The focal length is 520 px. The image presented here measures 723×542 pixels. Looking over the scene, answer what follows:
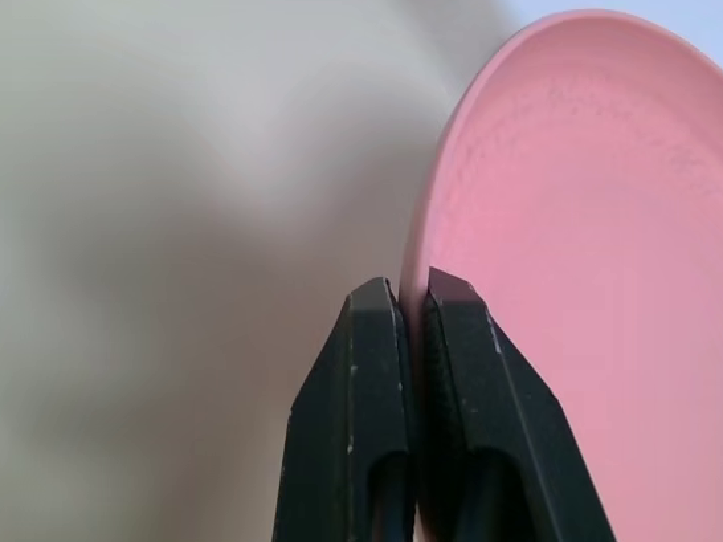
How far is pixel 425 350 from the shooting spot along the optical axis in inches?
3.02

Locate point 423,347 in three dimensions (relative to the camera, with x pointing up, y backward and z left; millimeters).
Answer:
(-11, -78, -9)

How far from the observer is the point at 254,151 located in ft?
0.637

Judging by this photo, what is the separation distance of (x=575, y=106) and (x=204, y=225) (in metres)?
0.120

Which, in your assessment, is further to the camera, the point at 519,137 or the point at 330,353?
the point at 519,137

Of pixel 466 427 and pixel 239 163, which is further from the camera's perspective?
pixel 239 163

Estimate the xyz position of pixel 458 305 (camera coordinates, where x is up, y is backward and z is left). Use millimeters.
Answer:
(-5, -77, -14)

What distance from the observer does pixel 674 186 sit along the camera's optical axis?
18.6 centimetres

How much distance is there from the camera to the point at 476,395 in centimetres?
6.4

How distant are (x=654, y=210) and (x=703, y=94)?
1.66 inches

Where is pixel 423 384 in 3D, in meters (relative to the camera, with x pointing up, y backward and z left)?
(-0.016, -0.076, -0.009)

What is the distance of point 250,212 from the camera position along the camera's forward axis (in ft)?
0.594

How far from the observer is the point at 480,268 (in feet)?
0.419

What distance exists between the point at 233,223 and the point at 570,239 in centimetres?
10.5

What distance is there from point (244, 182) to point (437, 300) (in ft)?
0.411

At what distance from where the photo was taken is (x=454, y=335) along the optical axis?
72 millimetres

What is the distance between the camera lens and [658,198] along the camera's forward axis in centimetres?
18.0

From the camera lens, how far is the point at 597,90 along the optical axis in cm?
16.2

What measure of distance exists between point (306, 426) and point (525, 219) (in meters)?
0.100

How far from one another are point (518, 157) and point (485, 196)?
1.9 cm

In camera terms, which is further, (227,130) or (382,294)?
(227,130)
